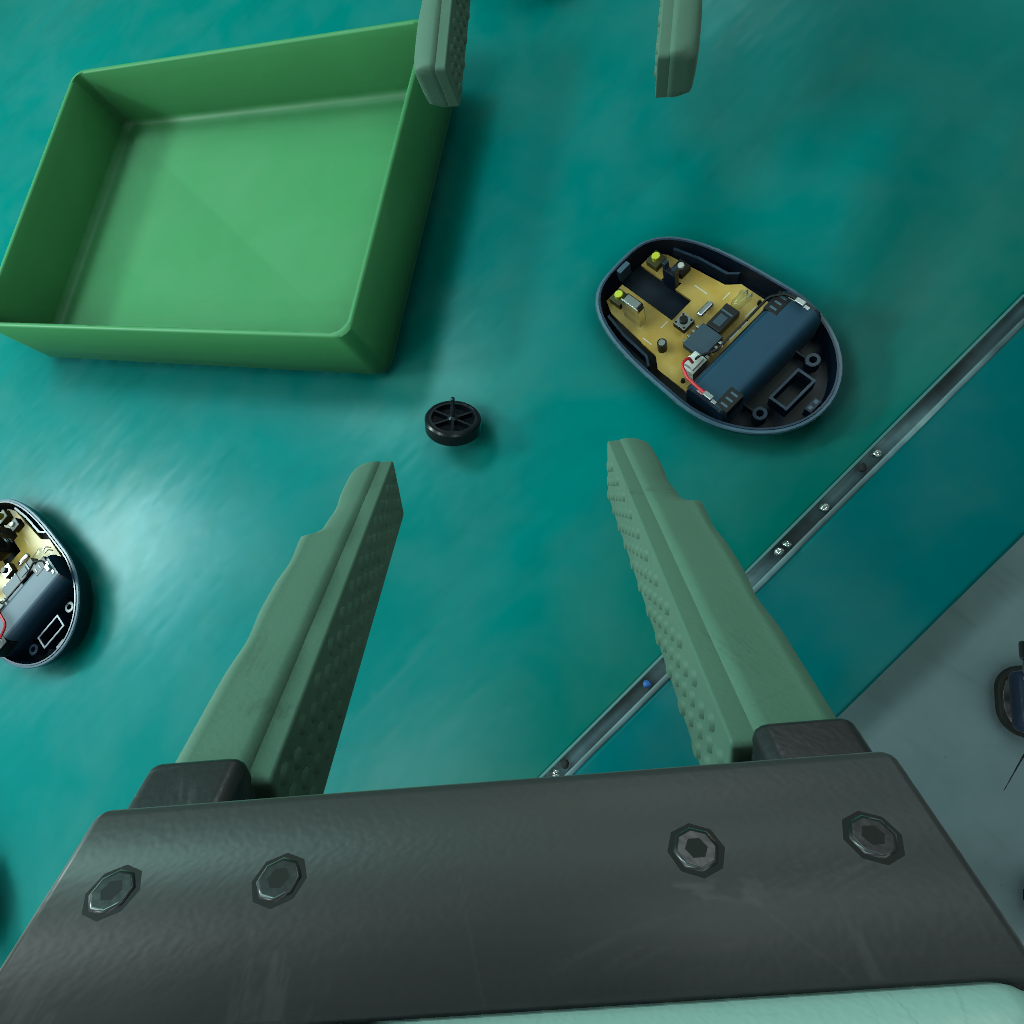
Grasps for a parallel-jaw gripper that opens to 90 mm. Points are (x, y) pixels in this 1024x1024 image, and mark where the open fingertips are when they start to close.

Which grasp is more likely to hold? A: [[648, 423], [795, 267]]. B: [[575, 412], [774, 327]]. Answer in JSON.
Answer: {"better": "A", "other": "finger_hits_object"}

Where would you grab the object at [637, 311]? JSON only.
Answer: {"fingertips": [[639, 415], [786, 262]]}

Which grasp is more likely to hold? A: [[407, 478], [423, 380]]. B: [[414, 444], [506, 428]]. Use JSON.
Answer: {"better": "B", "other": "slips"}

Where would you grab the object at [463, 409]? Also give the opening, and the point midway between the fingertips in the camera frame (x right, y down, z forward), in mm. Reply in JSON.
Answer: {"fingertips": [[423, 464], [493, 392]], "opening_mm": 45, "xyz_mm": [-24, -38, 277]}

